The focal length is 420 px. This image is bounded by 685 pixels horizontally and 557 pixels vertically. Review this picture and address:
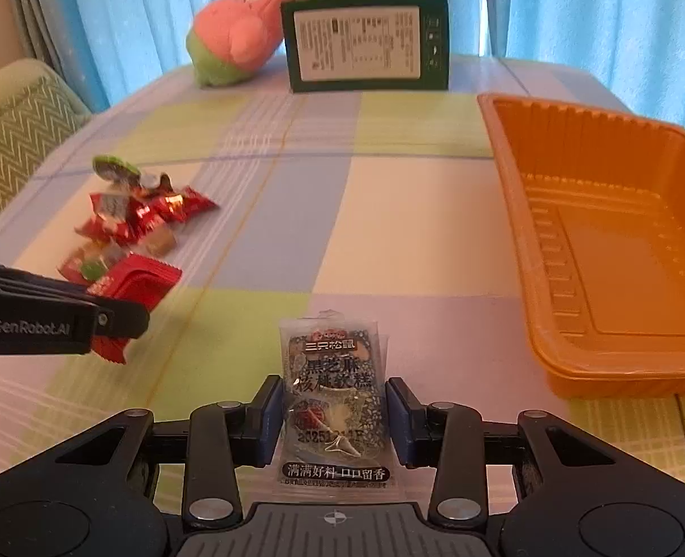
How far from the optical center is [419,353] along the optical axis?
0.221m

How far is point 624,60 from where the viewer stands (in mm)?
596

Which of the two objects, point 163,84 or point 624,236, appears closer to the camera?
point 624,236

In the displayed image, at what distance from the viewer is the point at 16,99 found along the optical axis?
2.949 ft

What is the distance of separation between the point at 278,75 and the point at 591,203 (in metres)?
0.485

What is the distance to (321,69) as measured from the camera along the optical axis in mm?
495

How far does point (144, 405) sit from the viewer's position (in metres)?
0.206

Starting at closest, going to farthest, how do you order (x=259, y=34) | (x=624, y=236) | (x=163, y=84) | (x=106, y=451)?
(x=106, y=451)
(x=624, y=236)
(x=259, y=34)
(x=163, y=84)

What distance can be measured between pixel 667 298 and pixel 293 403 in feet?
0.850

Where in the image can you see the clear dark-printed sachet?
(332,393)

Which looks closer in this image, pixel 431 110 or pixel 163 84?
pixel 431 110

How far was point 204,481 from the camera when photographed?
64mm

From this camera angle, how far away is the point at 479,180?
34.0 cm

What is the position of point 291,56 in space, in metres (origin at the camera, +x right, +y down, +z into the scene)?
(-0.064, -0.284, 0.488)

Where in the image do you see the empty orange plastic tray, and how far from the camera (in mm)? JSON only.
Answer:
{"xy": [635, 256], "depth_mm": 261}

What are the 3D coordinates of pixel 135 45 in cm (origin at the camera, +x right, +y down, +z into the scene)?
(-62.5, -71.4, 104.2)

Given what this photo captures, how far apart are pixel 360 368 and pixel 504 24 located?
760 mm

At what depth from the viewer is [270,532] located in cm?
5.2

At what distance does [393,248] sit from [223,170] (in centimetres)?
19.6
